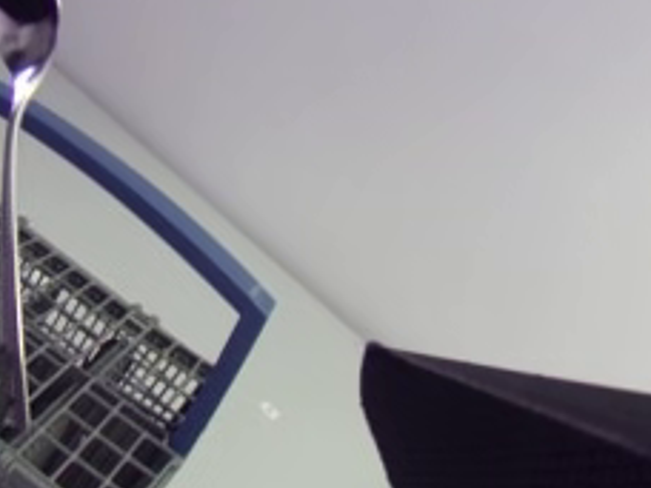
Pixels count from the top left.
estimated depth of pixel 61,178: 0.683 metres.
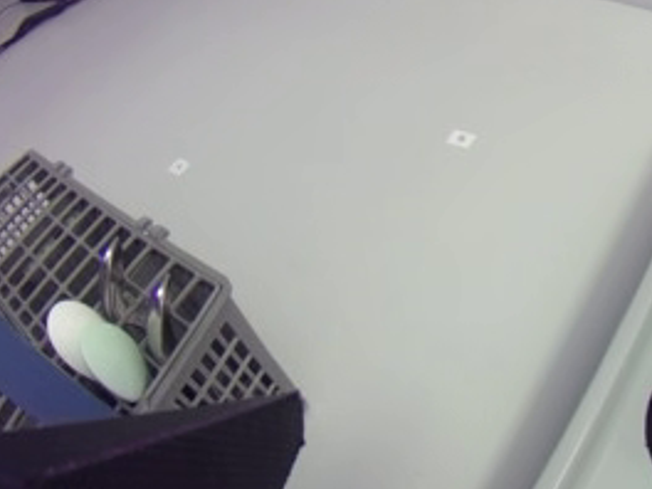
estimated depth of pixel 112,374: 0.174 metres.
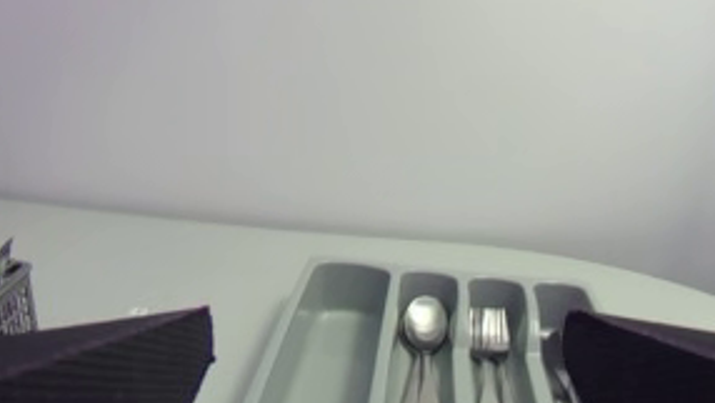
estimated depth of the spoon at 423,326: 0.519 metres.
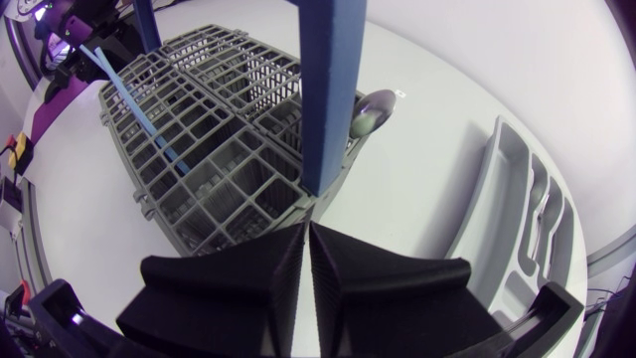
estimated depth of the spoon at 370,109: 0.137 metres.
